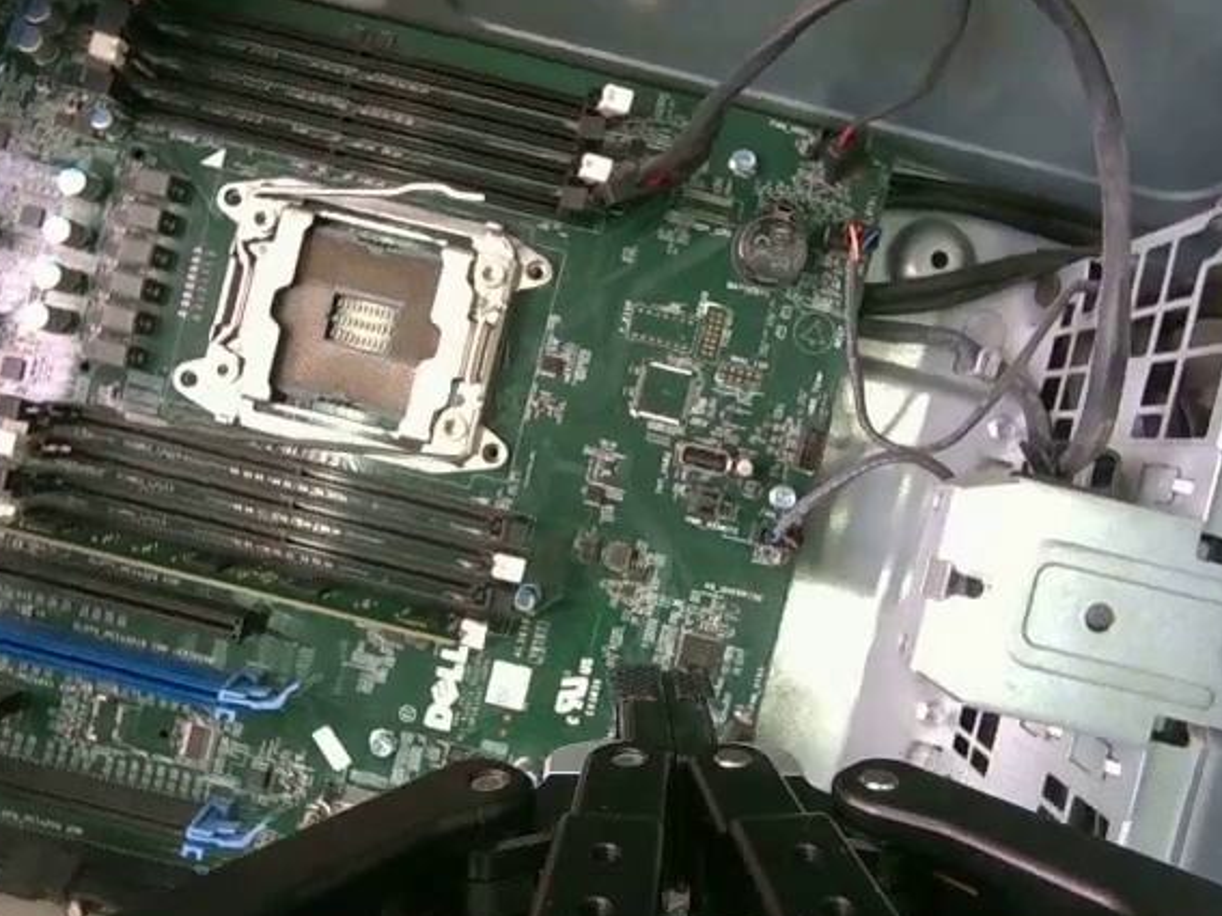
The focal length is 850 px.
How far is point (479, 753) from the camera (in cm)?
25.5
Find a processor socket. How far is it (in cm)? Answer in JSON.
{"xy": [356, 330], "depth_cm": 25.3}
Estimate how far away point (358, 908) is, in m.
0.084
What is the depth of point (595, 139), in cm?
23.7
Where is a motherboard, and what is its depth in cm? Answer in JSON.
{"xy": [348, 442], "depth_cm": 25.2}
